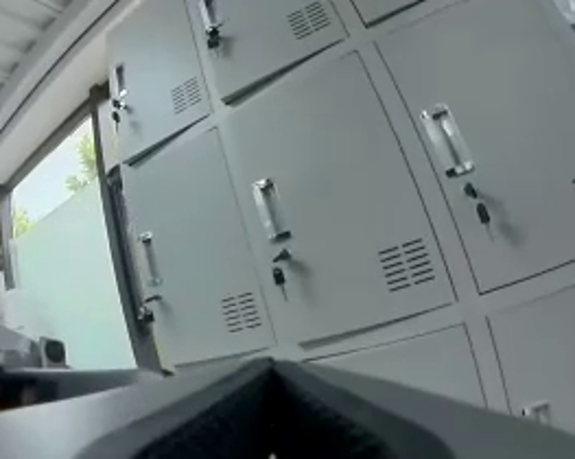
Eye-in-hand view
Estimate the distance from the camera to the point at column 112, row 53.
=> 0.728 meters
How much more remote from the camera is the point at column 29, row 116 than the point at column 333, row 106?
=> 1.351 meters
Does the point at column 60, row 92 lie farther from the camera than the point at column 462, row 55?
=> yes
